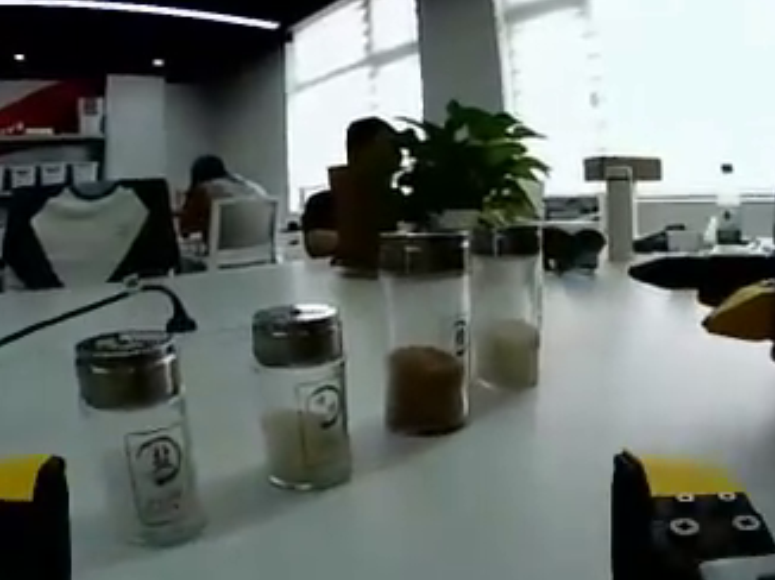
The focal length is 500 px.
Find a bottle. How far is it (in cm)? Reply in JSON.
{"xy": [124, 369], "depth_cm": 16.8}
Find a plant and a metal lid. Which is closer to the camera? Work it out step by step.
Plant: at (467, 160), depth ≈ 98.5 cm
Metal lid: at (293, 333), depth ≈ 22.2 cm
Comparison: 22.2 < 98.5
Closer to the camera: metal lid
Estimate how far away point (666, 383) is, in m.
0.31
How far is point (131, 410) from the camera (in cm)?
16.8
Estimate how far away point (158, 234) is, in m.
1.17
